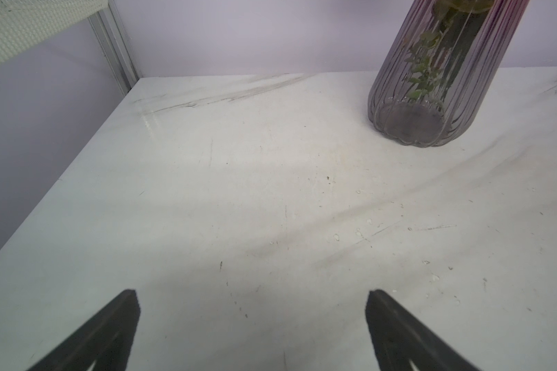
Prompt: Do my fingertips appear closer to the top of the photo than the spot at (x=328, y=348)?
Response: yes

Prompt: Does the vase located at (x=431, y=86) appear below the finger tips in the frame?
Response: no

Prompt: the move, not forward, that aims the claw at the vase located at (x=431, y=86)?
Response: right 6.5 inches; up 2.2 inches

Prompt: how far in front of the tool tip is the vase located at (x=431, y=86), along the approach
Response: approx. 6.5 inches

